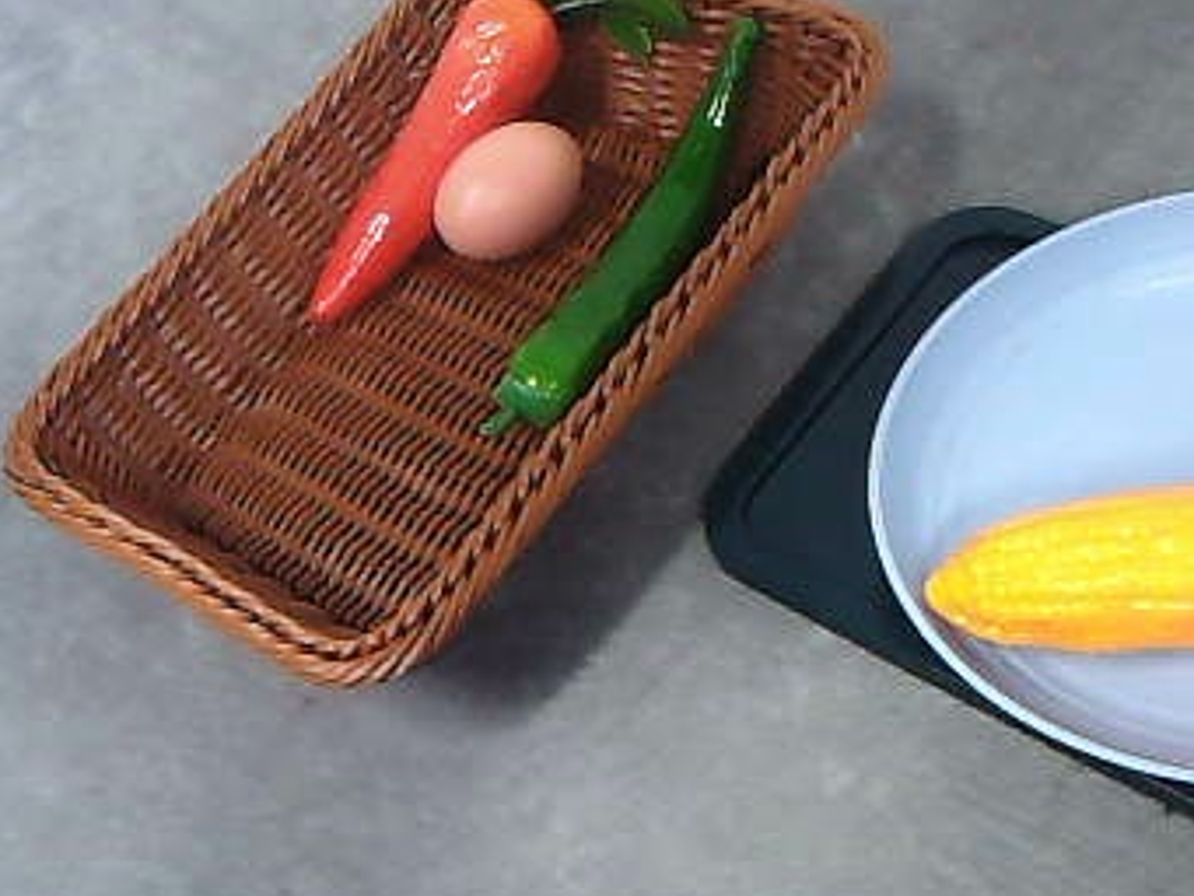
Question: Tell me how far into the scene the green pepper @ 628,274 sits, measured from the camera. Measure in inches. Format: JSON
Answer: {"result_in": 20.5}

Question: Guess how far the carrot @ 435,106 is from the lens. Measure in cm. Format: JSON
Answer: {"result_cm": 56.5}

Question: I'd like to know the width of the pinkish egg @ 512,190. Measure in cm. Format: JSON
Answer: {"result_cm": 5.1}

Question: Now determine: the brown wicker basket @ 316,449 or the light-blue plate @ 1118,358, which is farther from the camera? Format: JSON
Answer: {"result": "brown wicker basket"}

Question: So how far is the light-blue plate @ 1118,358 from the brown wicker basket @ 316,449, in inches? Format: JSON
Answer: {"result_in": 10.4}

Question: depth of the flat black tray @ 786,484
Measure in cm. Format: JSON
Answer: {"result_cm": 50.4}

